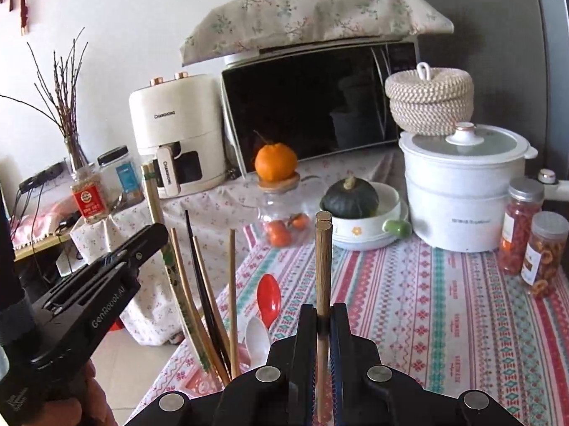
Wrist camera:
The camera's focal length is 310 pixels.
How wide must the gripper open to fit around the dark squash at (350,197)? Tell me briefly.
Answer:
Around 10 centimeters, I'd say.
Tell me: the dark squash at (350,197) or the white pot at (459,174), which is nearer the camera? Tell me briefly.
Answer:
The closer one is the white pot.
